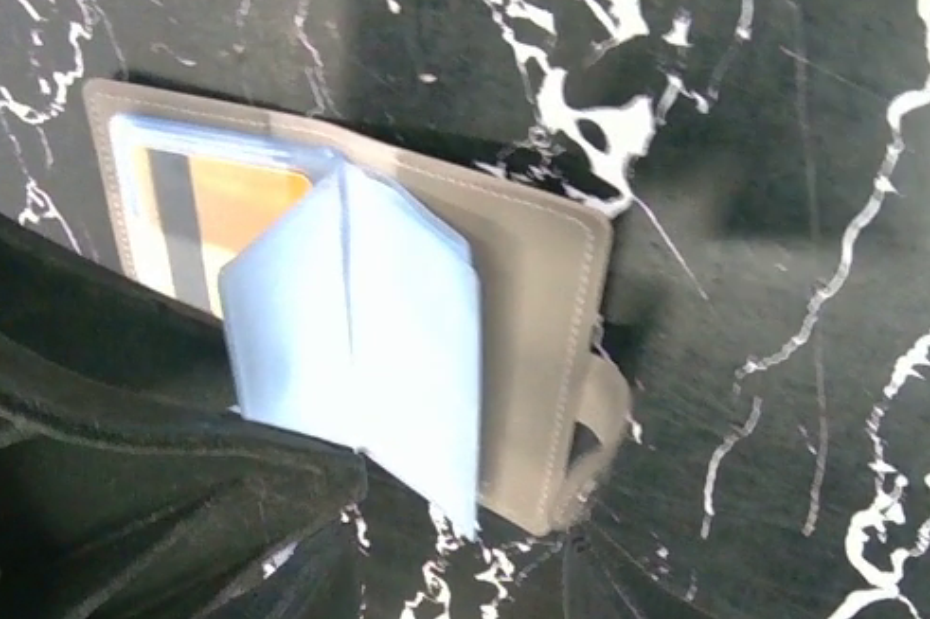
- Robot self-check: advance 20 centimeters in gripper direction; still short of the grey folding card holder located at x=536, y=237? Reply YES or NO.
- NO
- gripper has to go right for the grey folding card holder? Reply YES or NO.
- YES
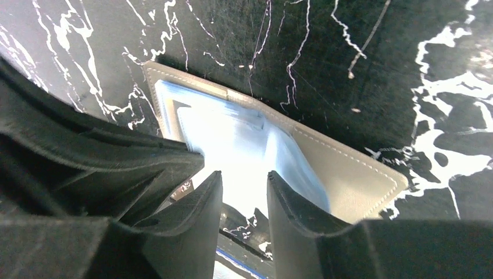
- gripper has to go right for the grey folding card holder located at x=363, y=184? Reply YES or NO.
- YES
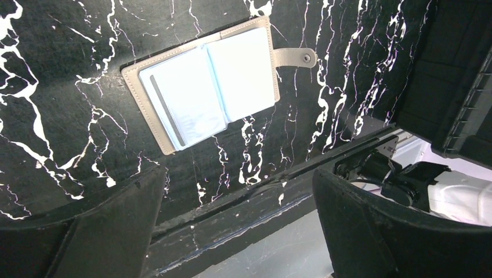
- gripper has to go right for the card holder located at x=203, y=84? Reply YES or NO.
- NO
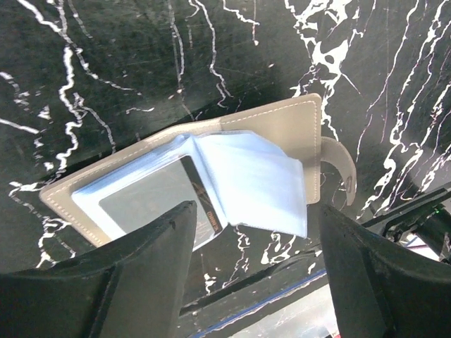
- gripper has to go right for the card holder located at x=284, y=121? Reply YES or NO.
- YES
